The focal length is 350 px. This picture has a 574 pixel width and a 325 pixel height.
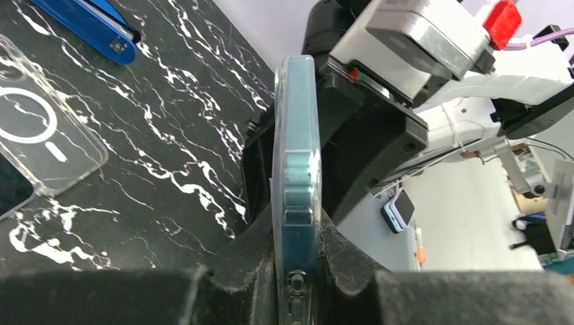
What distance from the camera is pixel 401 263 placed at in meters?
0.86

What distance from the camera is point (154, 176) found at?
0.41 m

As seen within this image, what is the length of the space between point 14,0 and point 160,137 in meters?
0.20

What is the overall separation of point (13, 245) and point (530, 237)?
9.397 feet

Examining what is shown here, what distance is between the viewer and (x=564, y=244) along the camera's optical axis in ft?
2.22

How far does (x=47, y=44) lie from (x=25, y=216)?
18.9 centimetres

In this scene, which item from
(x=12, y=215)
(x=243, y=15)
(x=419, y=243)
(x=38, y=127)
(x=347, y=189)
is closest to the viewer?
(x=347, y=189)

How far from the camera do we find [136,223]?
0.37 metres

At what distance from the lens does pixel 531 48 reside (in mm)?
362

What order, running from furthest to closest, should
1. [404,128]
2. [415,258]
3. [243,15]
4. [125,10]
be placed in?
[415,258]
[243,15]
[125,10]
[404,128]

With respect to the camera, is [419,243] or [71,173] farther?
[419,243]

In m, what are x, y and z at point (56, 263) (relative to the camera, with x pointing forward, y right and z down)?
(0.298, -0.194, 0.085)

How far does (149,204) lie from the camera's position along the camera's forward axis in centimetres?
38.8

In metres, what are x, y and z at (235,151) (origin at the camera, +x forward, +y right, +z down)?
(0.539, -0.078, -0.017)

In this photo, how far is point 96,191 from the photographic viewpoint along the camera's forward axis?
0.35 metres

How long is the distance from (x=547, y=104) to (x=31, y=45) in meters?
0.57

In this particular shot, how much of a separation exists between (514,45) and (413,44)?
27.3 cm

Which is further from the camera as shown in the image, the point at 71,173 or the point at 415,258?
the point at 415,258

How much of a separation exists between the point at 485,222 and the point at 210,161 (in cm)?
250.1

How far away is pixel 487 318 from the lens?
0.03 m

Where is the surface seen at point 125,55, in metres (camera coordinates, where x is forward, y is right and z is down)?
(0.427, -0.195, -0.129)

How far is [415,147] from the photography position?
0.679 feet

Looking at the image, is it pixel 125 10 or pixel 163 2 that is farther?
pixel 163 2
